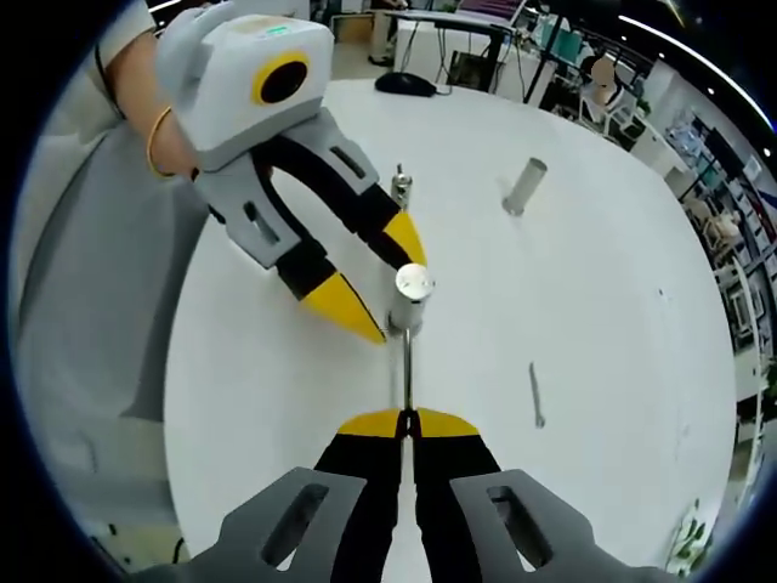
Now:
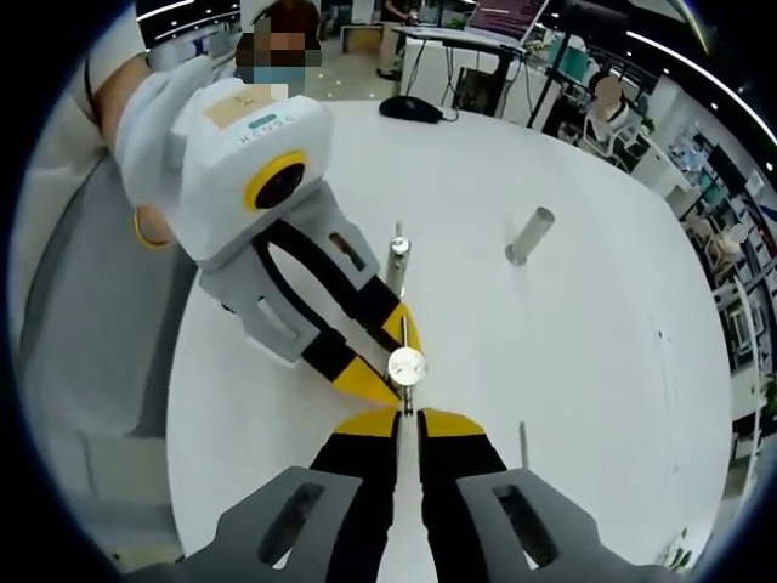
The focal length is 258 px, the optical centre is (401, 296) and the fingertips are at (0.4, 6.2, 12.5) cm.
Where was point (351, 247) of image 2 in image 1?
[352, 159]
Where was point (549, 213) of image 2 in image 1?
[541, 163]
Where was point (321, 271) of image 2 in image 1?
[319, 180]
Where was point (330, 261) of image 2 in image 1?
[330, 168]
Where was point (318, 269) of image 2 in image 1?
[317, 178]
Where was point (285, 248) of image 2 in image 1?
[286, 168]
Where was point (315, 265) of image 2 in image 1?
[313, 176]
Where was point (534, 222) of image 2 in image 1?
[528, 171]
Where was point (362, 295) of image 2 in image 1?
[363, 200]
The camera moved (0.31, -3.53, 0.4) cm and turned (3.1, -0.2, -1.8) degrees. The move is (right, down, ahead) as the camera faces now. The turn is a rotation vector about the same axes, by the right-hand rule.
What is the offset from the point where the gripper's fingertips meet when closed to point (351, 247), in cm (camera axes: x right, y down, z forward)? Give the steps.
Same point in image 1: (352, 159)
Lens distortion: too large to triangulate
Estimated depth ≈ 13.7 cm
Right of the camera = (x - centre x) * depth / focal length = (351 - 401) * 13.7 / 258 = -2.7 cm
Down from the camera = (y - centre y) * depth / focal length = (247 - 296) * 13.7 / 258 = -2.6 cm
Offset = (right, down, depth) - fingertips = (-2.7, -2.6, 13.7) - (0.4, 6.2, 12.5) = (-3.1, -8.8, 1.2) cm
Between the fingers? no
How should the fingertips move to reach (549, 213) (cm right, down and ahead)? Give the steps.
Same point in image 1: (541, 163)
Lens distortion: too large to triangulate
Estimated depth ≈ 19.0 cm
Right of the camera ≈ 12.9 cm
Down from the camera ≈ -7.3 cm
Offset = (right, down, depth) - fingertips = (12.9, -7.3, 19.0) - (0.4, 6.2, 12.5) = (12.5, -13.5, 6.5) cm
Between the fingers? no
